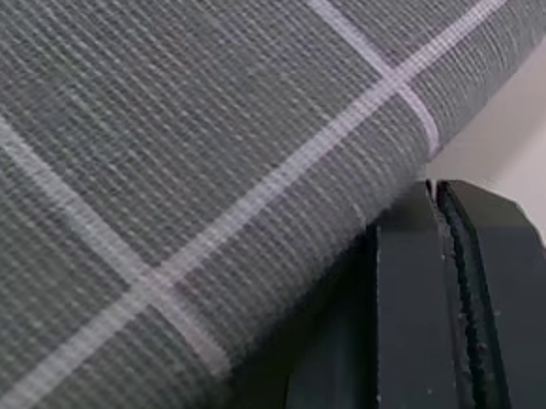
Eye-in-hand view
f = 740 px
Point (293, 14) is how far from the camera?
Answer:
About 81 mm.
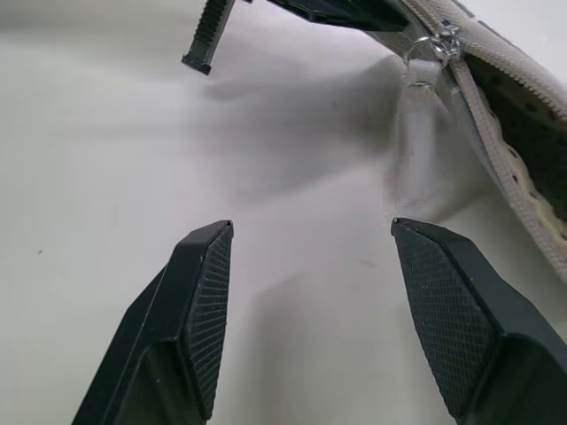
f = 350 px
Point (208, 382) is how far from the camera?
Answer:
About 70 mm.
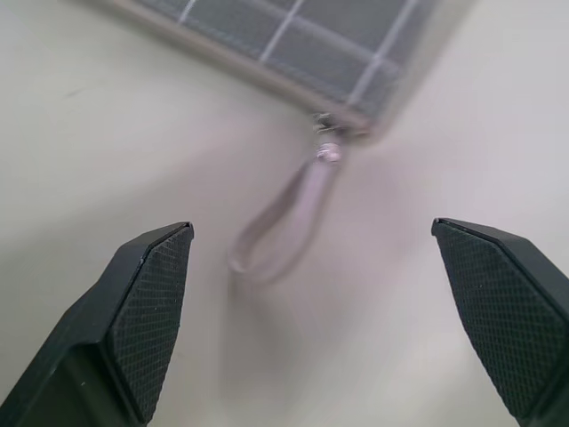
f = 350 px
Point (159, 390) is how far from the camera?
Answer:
About 73 mm.
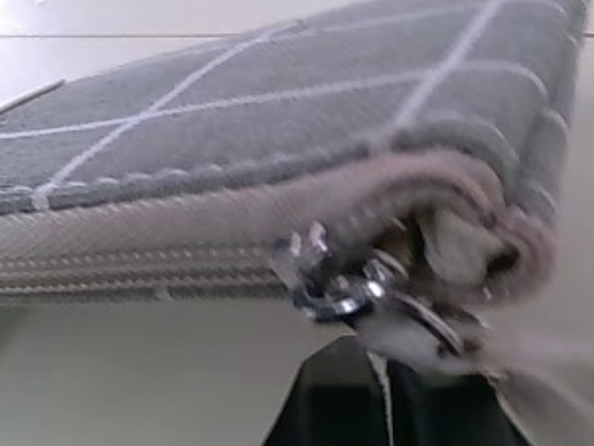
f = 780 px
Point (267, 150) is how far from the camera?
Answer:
About 88 mm.
